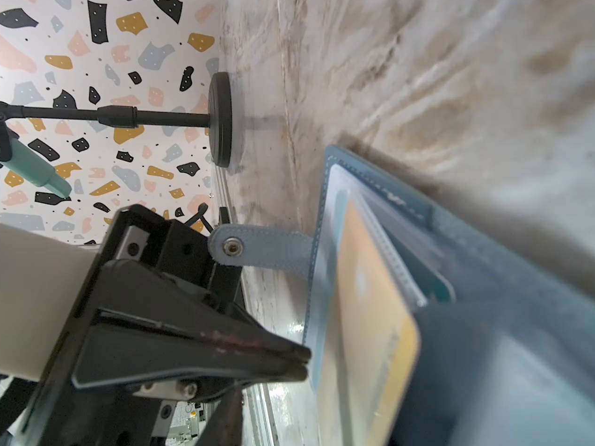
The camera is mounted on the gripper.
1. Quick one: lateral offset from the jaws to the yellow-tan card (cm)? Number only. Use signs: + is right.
1.5
